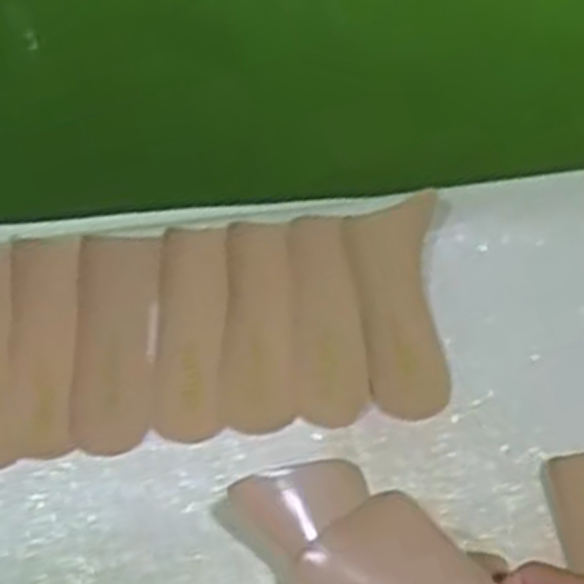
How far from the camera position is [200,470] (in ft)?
2.028

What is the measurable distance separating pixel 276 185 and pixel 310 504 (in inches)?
29.61

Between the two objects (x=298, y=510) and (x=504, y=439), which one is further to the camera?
(x=504, y=439)

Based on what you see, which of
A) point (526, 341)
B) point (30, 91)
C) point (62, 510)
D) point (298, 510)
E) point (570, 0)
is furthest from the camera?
point (30, 91)

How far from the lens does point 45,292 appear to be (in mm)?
670

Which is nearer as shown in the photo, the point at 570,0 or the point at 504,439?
the point at 504,439

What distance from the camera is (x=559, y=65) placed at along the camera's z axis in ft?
3.561

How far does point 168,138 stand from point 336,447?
677 mm

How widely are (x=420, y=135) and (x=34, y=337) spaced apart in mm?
599

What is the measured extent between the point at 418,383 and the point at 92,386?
0.186 m

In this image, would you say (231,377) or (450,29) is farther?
(450,29)

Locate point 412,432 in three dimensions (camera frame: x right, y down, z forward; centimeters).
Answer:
(6.6, 7.8, 63.1)

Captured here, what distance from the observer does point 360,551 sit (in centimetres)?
51.6

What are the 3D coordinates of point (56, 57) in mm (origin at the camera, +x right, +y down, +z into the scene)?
(-246, -243, 1209)

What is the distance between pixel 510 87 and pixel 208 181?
339mm

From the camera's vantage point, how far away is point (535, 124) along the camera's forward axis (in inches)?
43.93

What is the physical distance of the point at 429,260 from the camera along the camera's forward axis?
0.707 metres

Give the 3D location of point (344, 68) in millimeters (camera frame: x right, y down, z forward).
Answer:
(51, -220, 1154)

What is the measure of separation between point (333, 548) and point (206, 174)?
779 millimetres

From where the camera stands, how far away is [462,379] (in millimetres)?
661

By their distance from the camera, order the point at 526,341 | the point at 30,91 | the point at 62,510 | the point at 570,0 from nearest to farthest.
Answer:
the point at 62,510 < the point at 526,341 < the point at 570,0 < the point at 30,91

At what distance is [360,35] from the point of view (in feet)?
3.715

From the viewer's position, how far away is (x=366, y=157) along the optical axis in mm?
1190
